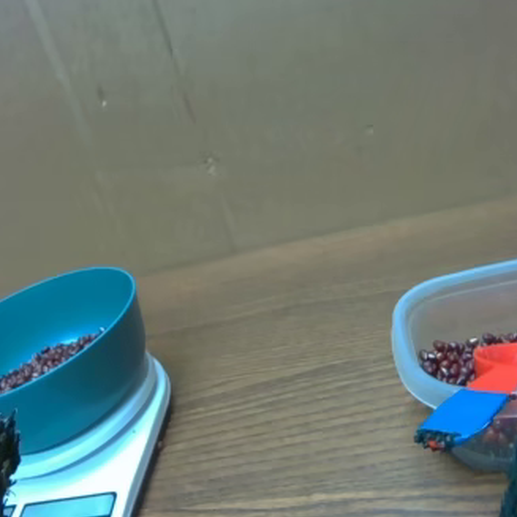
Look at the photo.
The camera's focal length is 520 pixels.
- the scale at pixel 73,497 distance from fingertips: 29 cm.
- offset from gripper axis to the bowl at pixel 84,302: Left 16 cm and down 15 cm.
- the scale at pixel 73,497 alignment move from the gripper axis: Left 12 cm and down 20 cm.
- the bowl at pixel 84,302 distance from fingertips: 39 cm.
